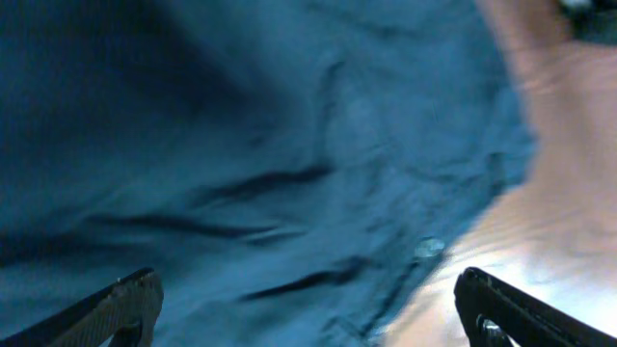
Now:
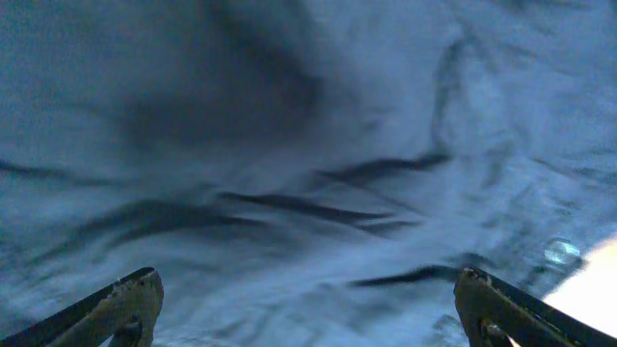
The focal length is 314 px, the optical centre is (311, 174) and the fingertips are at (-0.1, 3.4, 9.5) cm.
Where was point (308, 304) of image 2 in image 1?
[197, 323]
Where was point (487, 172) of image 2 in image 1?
[368, 181]
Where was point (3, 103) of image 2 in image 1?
out of view
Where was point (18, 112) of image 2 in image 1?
out of view
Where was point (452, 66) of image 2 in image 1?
[332, 86]
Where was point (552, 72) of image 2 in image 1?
[417, 93]
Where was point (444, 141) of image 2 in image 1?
[328, 154]
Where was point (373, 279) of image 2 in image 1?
[264, 289]
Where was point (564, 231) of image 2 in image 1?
[432, 230]
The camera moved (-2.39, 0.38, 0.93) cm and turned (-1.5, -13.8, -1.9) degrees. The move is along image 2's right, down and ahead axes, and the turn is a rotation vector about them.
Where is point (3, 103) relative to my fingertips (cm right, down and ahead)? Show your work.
In image 1: out of view, so can't triangulate
Depth: about 15.7 cm
Right of the camera: about -15.6 cm
Down from the camera: about -3.6 cm
Offset = (right, down, depth) - fingertips = (-15.6, -3.6, 15.7) - (-0.1, 3.4, 9.5) = (-15.5, -7.0, 6.2) cm
Between the fingers? no
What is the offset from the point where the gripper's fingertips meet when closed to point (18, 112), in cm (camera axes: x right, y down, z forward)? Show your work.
In image 1: out of view, so can't triangulate
Depth: about 15.9 cm
Right of the camera: about -15.0 cm
Down from the camera: about -3.2 cm
Offset = (right, down, depth) - fingertips = (-15.0, -3.2, 15.9) - (-0.1, 3.4, 9.5) = (-14.9, -6.6, 6.4) cm
Between the fingers? no
